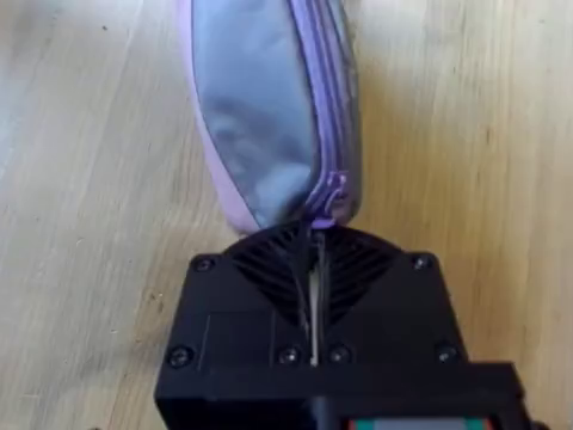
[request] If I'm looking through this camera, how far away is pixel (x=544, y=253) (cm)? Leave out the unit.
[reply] 27.5
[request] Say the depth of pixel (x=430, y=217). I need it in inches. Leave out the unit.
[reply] 10.7
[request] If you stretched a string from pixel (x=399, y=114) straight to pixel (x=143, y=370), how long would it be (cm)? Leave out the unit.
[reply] 21.8
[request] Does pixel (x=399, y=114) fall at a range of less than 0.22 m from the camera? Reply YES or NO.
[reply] NO
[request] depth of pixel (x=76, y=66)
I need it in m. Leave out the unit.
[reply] 0.271
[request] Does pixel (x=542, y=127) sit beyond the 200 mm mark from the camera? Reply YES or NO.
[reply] YES
